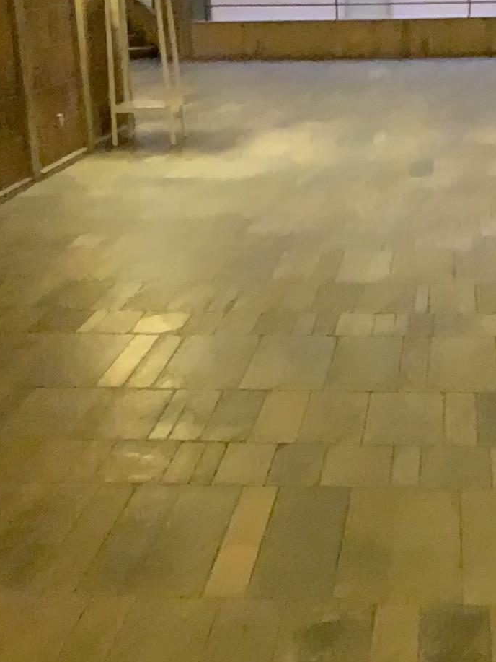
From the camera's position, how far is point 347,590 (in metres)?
2.65

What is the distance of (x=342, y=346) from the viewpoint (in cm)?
428

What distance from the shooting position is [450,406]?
3.68 meters

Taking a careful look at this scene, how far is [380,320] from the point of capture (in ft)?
15.0

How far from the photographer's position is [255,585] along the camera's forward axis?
2700 millimetres

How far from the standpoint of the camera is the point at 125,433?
11.8ft

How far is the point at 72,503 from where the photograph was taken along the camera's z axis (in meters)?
3.15
